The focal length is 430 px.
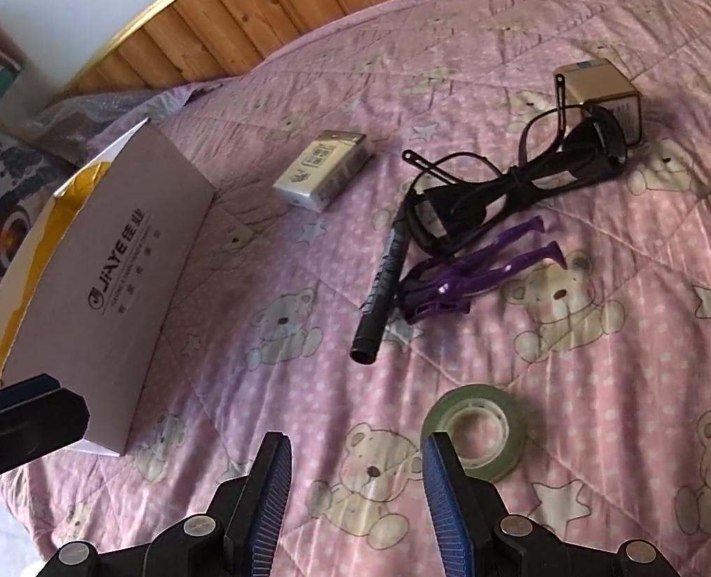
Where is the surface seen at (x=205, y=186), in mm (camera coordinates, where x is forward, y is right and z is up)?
(448, -165, 115)

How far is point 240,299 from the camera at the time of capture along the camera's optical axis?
327 millimetres

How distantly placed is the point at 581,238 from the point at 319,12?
633 millimetres

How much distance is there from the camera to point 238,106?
24.32 inches

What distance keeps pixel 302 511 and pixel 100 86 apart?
3.318 feet

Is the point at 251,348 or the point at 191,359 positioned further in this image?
the point at 191,359

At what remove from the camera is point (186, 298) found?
37.0 cm

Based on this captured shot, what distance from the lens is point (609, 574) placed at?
58mm

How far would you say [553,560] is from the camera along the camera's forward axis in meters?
0.061

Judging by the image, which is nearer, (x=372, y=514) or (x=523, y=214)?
(x=372, y=514)

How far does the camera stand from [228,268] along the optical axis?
1.181 ft

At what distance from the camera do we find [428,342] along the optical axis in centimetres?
22.7

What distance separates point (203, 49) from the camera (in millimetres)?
711

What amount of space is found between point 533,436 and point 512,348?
0.047 metres

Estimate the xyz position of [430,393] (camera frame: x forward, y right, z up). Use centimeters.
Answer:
(21.0, 3.8, -5.3)

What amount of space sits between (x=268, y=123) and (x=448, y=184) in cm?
35.7

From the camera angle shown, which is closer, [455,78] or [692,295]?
[692,295]
